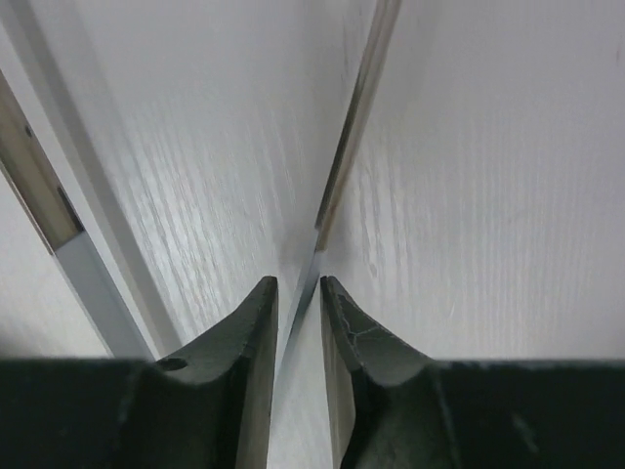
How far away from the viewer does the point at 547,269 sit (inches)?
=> About 6.7 inches
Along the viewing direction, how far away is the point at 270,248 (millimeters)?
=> About 163 millimeters
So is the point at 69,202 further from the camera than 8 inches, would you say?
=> No
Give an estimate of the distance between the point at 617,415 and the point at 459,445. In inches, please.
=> About 0.5 inches
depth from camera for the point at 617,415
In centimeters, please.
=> About 3.2 centimeters
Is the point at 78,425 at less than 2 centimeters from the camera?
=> No
